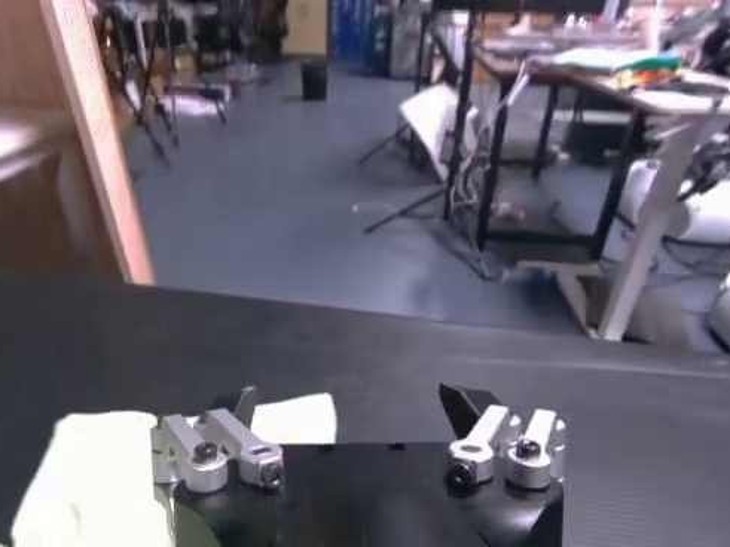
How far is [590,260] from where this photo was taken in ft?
6.927

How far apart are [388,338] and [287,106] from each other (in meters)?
4.434

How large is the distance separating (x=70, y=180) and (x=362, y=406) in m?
0.972

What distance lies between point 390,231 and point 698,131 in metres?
1.291

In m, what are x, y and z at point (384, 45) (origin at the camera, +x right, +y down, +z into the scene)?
(0.219, -2.736, 5.938)

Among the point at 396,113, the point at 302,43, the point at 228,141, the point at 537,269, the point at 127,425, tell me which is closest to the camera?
the point at 127,425

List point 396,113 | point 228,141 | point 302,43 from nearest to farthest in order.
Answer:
1. point 228,141
2. point 396,113
3. point 302,43

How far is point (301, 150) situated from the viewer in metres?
3.330

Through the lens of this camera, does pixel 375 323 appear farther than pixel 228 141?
No

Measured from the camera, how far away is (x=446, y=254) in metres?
2.128

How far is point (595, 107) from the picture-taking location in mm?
3409

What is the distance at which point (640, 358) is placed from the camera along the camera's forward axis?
36.0 cm

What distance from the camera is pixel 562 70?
60.38 inches

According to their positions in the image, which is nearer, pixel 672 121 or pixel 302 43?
pixel 672 121

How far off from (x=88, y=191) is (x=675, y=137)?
4.559ft

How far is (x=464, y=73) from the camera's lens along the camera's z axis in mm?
1943

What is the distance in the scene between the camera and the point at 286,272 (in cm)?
195.5

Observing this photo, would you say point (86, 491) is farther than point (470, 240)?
No

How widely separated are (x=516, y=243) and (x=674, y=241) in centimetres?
74.0

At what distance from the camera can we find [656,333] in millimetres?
1695

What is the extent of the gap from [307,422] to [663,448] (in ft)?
0.682

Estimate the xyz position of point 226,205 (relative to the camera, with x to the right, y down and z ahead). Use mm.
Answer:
(-724, -351, 2508)

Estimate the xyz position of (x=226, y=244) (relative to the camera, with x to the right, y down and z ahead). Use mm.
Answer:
(-622, -129, 2154)
